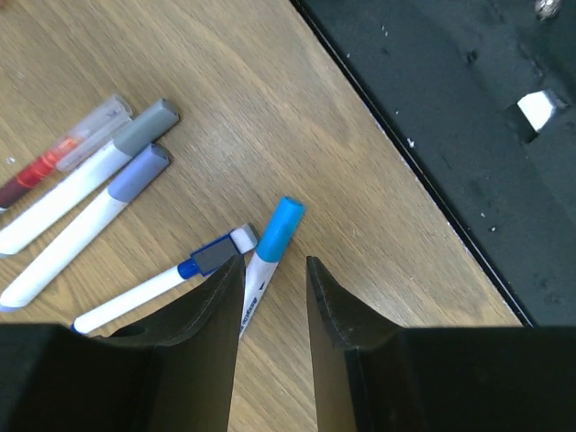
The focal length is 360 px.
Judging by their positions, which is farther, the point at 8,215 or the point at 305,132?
the point at 8,215

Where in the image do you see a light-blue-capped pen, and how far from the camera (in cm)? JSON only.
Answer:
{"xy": [270, 244], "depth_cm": 16.7}

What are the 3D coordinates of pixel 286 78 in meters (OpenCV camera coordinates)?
(-0.001, -0.062, 0.163)

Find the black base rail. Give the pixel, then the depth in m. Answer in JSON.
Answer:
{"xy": [471, 114], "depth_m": 0.158}

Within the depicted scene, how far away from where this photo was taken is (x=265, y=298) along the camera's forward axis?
7.20 inches

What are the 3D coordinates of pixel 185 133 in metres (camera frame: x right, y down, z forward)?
(-0.049, -0.039, 0.172)

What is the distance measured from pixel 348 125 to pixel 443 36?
5.5cm

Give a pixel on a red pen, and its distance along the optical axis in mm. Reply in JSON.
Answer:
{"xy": [46, 164], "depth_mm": 172}

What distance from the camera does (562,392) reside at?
0.030 m

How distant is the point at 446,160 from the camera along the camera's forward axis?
0.163 meters

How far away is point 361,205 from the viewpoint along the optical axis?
170mm

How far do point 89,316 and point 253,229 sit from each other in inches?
3.91

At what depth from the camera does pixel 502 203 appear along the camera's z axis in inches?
6.46

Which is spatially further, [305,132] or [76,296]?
[76,296]

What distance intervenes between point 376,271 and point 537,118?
9.9 cm

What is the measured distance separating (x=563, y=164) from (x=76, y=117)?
0.229m

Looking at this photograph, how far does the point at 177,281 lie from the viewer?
0.177m

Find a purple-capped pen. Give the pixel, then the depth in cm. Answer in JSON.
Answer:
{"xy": [85, 224], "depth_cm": 17.6}

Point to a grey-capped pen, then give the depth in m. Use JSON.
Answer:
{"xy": [95, 171], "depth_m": 0.170}

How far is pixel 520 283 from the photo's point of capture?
17.0 centimetres

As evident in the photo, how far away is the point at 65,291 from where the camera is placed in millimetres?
193

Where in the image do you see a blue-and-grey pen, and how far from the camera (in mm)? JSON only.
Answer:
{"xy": [155, 286], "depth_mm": 179}
